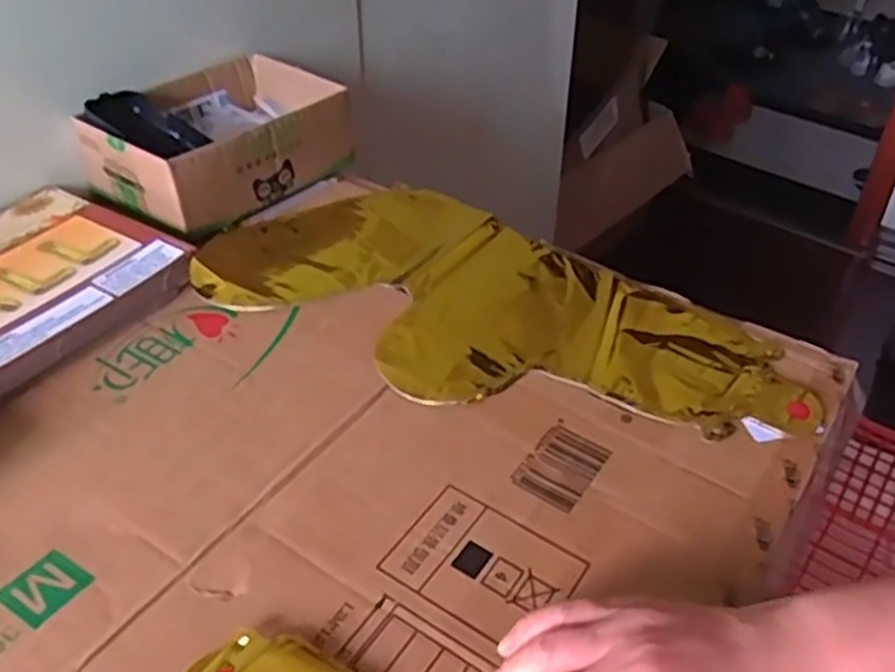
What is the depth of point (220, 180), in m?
0.652
